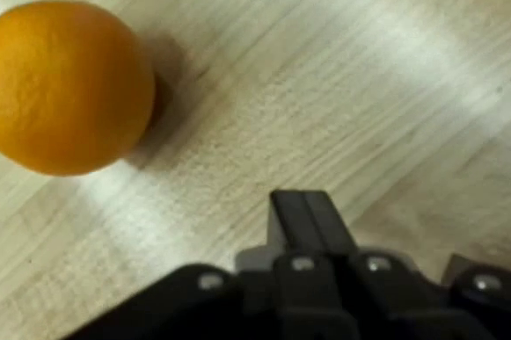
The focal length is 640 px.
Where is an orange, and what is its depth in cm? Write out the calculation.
Position in the image: (61, 87)
Opposite edges: (60, 0), (60, 176)
Apparent size = 176 − 0 = 176 px
Physical size ≈ 5.1 cm
Distance from the camera = focal length × physical size ÷ apparent size = 640 × 5.1 ÷ 176 = 18.5 cm
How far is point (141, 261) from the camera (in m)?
0.227
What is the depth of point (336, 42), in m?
0.186
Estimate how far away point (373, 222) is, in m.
0.181
